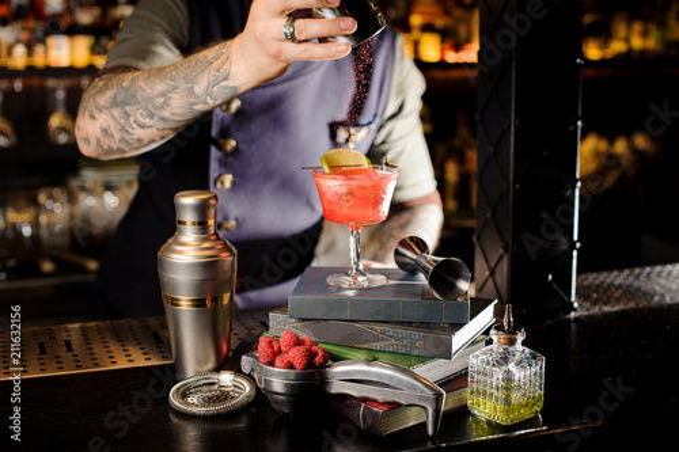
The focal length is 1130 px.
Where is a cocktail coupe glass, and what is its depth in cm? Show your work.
Pixel: (356, 212)
Endpoints: (355, 288), (356, 168)
Size in pixels = √((356 − 355)² + (288 − 168)²) = 120 px
Physical size ≈ 13.9 cm
Depth = focal length × physical size ÷ size in pixels = 1130 × 13.9 ÷ 120 = 130.9 cm
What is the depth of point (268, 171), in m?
1.750
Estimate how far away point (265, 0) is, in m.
1.293
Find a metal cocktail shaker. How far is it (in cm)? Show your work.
Pixel: (197, 285)
Endpoints: (196, 190), (198, 371)
Size in pixels = √((198 − 196)² + (371 − 190)²) = 181 px
Physical size ≈ 20.3 cm
Depth = focal length × physical size ÷ size in pixels = 1130 × 20.3 ÷ 181 = 126.7 cm
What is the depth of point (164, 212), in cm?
184.6
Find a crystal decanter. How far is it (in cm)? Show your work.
Pixel: (505, 376)
Endpoints: (504, 424), (509, 304)
Size in pixels = √((509 − 504)² + (424 − 304)²) = 120 px
Physical size ≈ 12.5 cm
Depth = focal length × physical size ÷ size in pixels = 1130 × 12.5 ÷ 120 = 117.7 cm
